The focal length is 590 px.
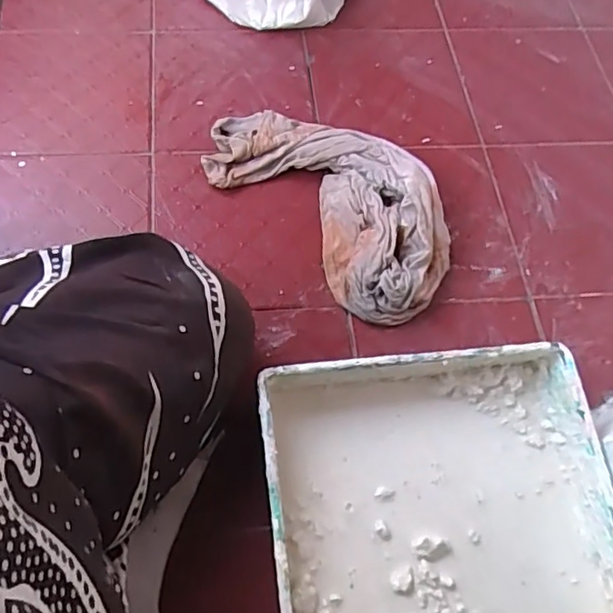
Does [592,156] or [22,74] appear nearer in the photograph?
[22,74]

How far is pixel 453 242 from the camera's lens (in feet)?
2.178

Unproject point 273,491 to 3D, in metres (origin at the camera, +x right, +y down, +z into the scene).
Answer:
(-0.028, 0.141, 0.475)

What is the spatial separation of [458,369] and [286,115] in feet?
1.187

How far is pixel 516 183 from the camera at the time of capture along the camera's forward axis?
0.709 m

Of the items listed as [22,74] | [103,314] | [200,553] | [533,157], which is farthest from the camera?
[533,157]

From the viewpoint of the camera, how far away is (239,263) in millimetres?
620

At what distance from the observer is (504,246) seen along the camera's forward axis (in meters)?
0.677

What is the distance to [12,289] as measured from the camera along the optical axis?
420 mm

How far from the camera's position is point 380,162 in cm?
65.7

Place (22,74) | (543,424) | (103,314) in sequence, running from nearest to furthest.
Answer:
1. (103,314)
2. (543,424)
3. (22,74)

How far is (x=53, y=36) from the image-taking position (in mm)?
676

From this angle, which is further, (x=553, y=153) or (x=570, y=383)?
(x=553, y=153)

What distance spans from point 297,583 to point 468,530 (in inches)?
5.98

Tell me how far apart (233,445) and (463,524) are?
0.672 ft

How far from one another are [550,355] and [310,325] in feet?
0.729

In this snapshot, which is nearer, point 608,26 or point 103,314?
point 103,314

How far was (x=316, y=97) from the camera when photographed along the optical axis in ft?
2.366

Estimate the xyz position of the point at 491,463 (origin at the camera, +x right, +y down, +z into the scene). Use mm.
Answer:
(160, 134, 555)

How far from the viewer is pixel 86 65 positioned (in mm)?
680

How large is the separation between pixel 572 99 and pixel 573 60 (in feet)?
0.246

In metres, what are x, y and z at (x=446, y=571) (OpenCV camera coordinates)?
(0.110, 0.210, 0.517)

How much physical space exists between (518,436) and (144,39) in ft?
2.061
